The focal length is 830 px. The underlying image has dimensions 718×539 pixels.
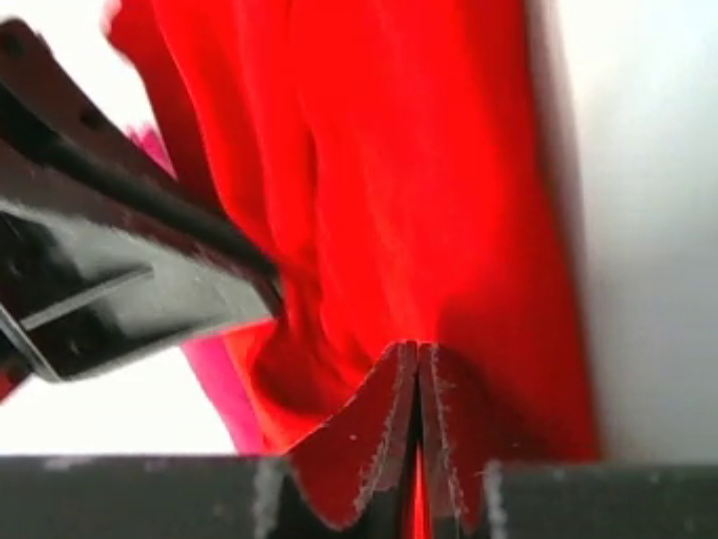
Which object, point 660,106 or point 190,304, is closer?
point 660,106

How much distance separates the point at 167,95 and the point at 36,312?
73mm

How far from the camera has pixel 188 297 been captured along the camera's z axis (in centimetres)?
24.3

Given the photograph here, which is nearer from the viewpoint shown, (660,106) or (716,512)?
(716,512)

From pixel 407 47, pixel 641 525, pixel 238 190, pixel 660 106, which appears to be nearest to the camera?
pixel 641 525

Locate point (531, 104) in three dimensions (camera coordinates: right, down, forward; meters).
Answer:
(0.032, -0.030, 0.149)

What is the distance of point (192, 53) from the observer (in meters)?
0.237

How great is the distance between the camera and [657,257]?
12.8 centimetres

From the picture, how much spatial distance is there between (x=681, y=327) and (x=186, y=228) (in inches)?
5.90

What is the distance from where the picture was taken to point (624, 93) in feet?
0.399

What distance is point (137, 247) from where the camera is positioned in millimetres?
241

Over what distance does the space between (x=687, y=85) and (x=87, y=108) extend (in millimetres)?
188

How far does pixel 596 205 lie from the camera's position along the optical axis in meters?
0.137

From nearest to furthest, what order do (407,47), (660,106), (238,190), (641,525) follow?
(641,525) → (660,106) → (407,47) → (238,190)

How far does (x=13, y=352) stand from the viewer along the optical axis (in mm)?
267

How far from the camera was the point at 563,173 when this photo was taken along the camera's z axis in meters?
0.143

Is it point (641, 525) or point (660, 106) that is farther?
point (660, 106)

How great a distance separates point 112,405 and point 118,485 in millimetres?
937

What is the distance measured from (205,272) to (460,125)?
107 millimetres

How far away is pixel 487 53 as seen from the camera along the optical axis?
146mm

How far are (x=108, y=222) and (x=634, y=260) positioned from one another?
15.7cm

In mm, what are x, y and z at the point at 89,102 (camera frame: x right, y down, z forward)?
(-78, -49, 253)

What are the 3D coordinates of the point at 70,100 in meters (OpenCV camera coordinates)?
(-0.083, -0.049, 0.249)
